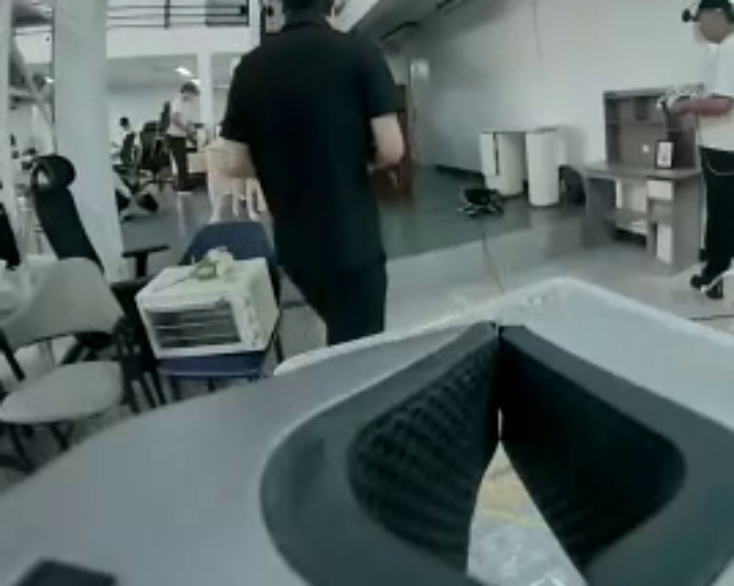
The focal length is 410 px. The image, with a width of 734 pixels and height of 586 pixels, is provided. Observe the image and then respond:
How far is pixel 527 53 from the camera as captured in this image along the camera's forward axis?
11.041 ft

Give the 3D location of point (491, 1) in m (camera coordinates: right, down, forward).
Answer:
(1.251, -3.145, 3.587)

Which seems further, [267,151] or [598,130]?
[598,130]

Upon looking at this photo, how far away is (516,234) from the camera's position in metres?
2.849

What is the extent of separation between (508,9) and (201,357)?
410.4cm

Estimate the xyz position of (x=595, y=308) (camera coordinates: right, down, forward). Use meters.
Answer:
(0.309, 0.038, 0.534)

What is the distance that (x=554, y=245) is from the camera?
2.959 metres

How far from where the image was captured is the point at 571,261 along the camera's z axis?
2834 millimetres

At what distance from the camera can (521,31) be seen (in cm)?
331.7

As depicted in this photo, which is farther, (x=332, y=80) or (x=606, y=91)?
(x=606, y=91)

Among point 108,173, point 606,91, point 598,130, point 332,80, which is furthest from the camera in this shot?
point 598,130

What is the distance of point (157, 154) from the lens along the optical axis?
6280 mm

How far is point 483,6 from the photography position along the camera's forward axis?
3756 millimetres

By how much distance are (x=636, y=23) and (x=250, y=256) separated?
3.017m

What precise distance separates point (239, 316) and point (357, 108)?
87.5 cm

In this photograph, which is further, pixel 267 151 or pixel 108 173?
pixel 108 173

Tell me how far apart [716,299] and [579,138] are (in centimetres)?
194.7

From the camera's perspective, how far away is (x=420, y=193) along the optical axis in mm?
4445

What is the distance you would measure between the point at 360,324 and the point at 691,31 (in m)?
2.776

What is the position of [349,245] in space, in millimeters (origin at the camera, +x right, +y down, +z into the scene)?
(-48, -121, 1104)

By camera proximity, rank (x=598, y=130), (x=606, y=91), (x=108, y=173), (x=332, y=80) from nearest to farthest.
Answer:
1. (x=332, y=80)
2. (x=108, y=173)
3. (x=606, y=91)
4. (x=598, y=130)

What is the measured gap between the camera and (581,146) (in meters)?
3.166

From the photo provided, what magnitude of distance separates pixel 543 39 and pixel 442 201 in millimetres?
1927
